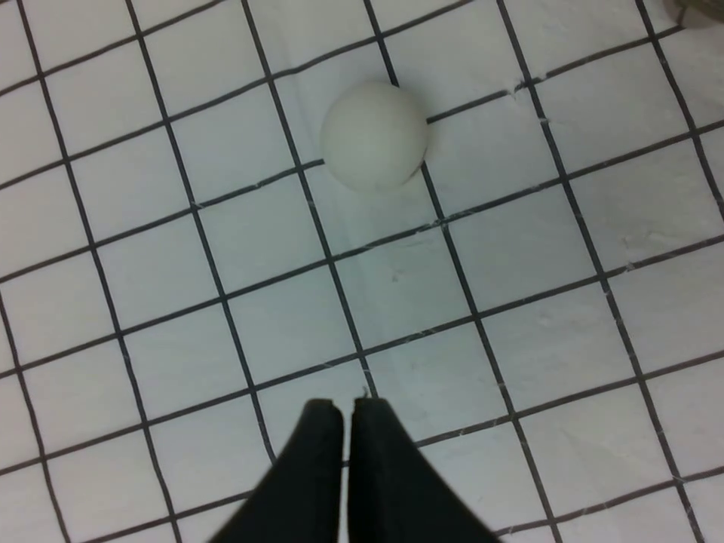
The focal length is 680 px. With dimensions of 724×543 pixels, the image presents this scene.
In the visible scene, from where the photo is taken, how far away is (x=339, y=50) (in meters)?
0.277

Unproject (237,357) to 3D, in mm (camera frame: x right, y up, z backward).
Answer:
(-50, -35, -274)

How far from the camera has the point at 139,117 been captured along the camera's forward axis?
28.6 cm

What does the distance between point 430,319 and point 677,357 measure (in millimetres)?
90

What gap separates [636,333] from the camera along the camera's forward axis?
0.256 metres

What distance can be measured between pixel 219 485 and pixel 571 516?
13.6 centimetres

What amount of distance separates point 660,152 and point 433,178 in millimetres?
83

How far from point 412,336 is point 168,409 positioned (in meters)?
0.104

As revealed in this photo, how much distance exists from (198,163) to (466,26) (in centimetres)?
12.1

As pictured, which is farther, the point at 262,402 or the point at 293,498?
the point at 262,402

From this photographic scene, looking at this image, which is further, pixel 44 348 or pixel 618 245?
pixel 44 348

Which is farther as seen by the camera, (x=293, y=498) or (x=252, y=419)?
(x=252, y=419)

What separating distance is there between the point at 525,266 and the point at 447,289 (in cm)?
3.0

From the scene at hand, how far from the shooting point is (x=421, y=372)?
264 millimetres

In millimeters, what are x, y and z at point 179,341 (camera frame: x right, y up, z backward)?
(-75, -29, -278)

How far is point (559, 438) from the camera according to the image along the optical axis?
25.6cm

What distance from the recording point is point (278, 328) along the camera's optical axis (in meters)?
0.273

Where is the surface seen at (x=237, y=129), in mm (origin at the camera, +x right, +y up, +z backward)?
(-51, 59, -280)

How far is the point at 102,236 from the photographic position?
0.285 metres

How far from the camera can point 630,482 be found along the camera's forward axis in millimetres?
253

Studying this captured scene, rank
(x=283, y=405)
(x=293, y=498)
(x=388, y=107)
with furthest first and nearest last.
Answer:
(x=283, y=405)
(x=388, y=107)
(x=293, y=498)

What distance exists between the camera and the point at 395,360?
26.6 cm

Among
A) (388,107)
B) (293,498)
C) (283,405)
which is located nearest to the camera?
(293,498)
